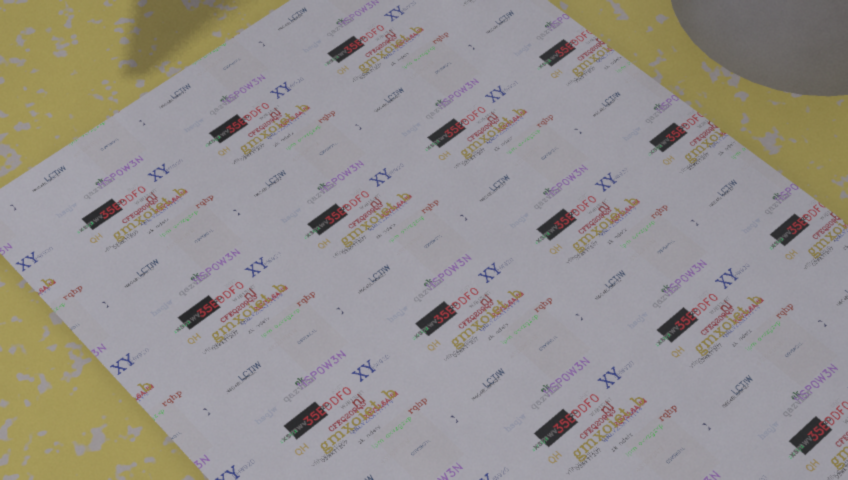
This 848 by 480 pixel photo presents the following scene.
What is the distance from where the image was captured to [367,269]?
1.676 feet

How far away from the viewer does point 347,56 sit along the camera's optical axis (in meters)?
0.565

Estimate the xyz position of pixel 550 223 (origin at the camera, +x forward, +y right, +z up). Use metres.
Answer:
(0.519, 0.042, 0.005)

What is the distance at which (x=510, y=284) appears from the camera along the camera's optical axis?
50.6 cm

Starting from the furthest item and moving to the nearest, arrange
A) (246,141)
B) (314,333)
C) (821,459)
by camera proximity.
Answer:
(246,141) → (314,333) → (821,459)

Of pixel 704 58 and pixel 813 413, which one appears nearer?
pixel 813 413

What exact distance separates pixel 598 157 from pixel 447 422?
0.114 m

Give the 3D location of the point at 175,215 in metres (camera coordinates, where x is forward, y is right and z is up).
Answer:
(0.526, -0.083, 0.008)

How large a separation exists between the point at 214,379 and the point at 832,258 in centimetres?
20.1

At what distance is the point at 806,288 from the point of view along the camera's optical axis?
0.501m

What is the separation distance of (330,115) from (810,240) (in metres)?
0.168

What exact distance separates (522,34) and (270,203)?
11.4cm

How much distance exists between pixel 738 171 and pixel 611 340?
8.1cm

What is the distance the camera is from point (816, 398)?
47.8cm

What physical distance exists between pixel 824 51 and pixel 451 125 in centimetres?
12.8

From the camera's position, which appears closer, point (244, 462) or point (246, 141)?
point (244, 462)

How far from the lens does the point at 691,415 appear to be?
18.74 inches

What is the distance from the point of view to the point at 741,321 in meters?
0.495

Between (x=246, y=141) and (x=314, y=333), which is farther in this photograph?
(x=246, y=141)

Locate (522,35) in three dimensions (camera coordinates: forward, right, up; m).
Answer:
(0.568, 0.035, 0.074)

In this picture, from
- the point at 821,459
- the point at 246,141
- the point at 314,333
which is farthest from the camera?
the point at 246,141

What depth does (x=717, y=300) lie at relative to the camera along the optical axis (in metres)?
0.500

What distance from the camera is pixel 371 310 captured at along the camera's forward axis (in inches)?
19.75
